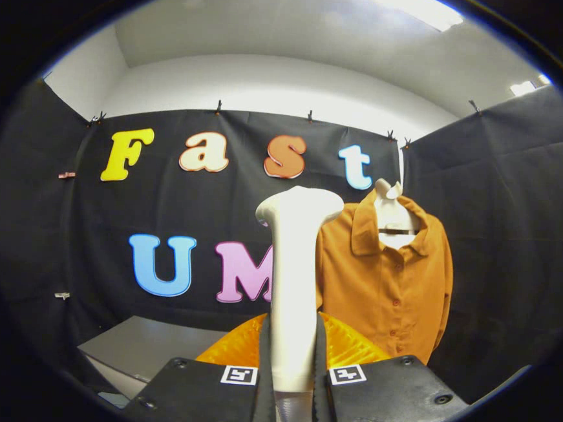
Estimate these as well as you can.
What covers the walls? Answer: Black fabric curtains cover the lower part of the walls.
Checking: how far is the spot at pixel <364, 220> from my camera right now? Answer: 42.4 cm.
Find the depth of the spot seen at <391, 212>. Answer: 46.4 cm.
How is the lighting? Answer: Bright, from overhead lights
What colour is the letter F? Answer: The letter F is yellow.
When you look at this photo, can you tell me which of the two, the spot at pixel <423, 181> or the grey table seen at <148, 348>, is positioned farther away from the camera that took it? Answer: The spot at pixel <423, 181>.
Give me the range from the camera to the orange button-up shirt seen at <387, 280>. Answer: 39.5 cm.
